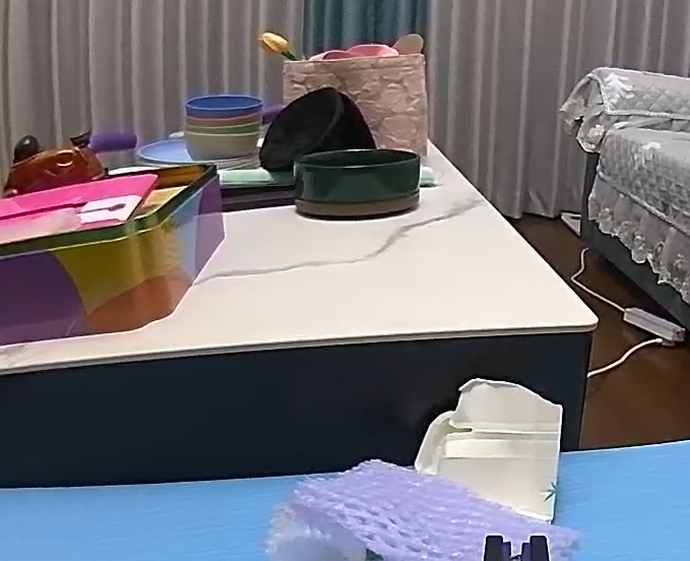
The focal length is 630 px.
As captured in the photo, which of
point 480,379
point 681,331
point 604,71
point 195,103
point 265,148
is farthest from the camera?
point 604,71

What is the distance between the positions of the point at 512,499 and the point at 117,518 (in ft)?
0.86

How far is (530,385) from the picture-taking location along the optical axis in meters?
0.40

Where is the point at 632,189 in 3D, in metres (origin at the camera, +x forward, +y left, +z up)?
(1.411, -0.685, 0.243)

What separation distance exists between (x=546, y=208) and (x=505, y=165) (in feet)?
0.77

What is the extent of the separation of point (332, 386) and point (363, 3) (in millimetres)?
1904

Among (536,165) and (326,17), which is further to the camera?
(536,165)

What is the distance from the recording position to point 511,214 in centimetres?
227.1

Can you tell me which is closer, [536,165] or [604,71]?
[604,71]

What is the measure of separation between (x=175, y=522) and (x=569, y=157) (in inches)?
84.11

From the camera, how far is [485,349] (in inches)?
15.22

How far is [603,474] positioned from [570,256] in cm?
153.1

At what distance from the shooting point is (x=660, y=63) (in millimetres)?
2067

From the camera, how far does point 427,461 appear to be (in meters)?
0.39

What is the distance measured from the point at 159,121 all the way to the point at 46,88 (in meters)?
0.49

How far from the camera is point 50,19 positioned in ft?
6.55

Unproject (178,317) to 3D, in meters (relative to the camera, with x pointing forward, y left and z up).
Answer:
(0.438, 0.120, -0.022)

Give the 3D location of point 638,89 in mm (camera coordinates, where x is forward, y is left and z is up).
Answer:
(1596, -793, 577)

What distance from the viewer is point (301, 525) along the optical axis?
29.1 centimetres

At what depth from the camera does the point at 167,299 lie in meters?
0.44

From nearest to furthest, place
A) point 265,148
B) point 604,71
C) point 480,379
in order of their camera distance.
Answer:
1. point 480,379
2. point 265,148
3. point 604,71

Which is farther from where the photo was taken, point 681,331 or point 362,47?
point 681,331

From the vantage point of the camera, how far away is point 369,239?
58.7cm
